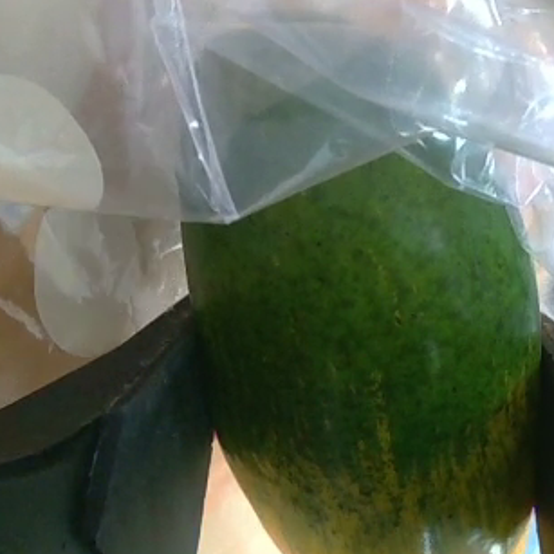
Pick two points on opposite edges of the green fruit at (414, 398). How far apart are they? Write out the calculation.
True size ~ 5.4 cm
Endpoints: (218, 434), (536, 376)
Size in pixels = sqrt((536 - 218)**2 + (434 - 376)**2) = 323 px
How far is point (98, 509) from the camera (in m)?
0.078
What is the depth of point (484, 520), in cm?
11.1
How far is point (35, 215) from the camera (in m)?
0.119
